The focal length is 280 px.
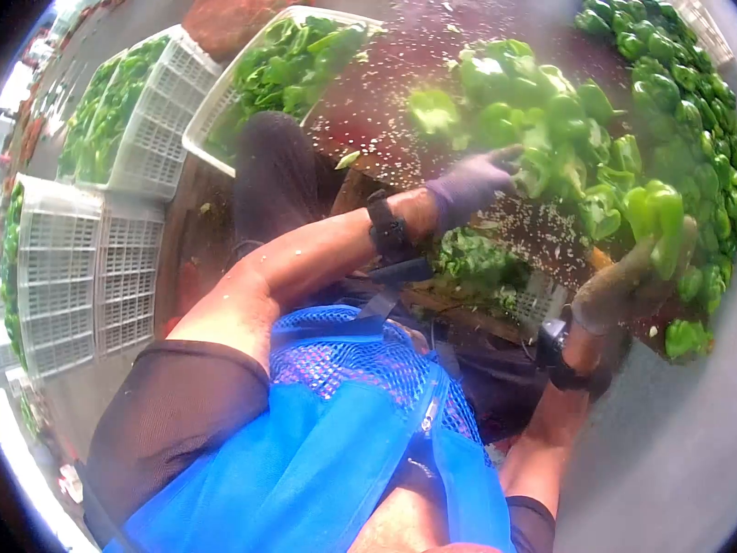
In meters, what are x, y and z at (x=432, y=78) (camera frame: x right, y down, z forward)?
(0.110, -0.361, 0.414)

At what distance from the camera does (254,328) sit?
0.754 feet

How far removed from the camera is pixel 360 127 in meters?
0.436

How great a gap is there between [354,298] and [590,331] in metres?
0.313

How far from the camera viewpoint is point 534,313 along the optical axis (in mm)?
591

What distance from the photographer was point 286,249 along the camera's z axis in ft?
0.908

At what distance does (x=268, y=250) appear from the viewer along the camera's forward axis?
0.279 m

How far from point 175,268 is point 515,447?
954mm

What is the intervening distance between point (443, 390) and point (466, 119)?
1.381 feet

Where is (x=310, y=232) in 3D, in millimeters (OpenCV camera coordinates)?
(-59, -44, 281)

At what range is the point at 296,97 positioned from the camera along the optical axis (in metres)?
0.562

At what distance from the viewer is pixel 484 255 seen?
714 mm

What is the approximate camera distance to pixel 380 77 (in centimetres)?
42.5

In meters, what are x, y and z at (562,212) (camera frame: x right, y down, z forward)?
(0.337, -0.112, 0.403)

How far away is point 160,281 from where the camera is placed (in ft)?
2.343
